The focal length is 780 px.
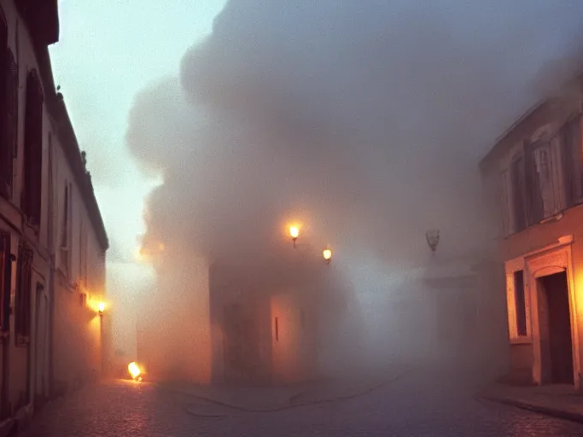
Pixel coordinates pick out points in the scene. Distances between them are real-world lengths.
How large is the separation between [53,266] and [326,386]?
9.72 metres

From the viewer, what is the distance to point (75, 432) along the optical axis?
40.8ft

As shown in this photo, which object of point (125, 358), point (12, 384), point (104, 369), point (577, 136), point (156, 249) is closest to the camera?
point (12, 384)

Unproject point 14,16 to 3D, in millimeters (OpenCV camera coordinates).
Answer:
(-4460, -3256, 12602)

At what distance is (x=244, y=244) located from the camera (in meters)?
25.8

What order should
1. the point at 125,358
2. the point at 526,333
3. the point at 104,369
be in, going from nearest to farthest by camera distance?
the point at 526,333
the point at 104,369
the point at 125,358

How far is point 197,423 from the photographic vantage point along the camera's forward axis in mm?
13704

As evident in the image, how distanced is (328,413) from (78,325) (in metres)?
12.3

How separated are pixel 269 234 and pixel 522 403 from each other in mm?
12519

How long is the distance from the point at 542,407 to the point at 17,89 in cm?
1075

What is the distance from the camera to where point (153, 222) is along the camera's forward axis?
29700mm

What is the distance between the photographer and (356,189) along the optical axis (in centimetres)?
3133

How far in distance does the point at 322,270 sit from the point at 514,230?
10.2 m

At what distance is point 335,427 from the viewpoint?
12421mm

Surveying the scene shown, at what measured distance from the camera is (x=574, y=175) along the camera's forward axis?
17.3m

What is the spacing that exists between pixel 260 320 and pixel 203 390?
359 cm

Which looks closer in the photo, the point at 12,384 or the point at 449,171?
the point at 12,384

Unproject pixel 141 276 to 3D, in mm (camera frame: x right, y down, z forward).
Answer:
(-10469, 4075, 54337)

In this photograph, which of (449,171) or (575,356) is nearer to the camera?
(575,356)

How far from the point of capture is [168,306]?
28972 millimetres

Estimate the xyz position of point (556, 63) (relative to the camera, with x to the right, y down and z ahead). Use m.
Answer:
(6.34, -3.71, 18.56)

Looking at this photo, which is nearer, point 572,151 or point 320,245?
point 572,151

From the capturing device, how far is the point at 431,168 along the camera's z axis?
30.1 m
